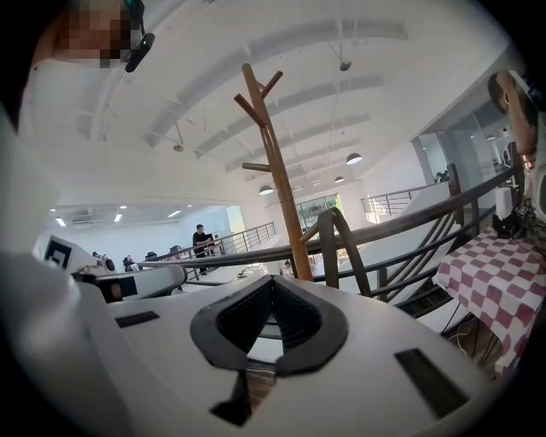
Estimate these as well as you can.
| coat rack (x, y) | (278, 171) |
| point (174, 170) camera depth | 3.19 m |
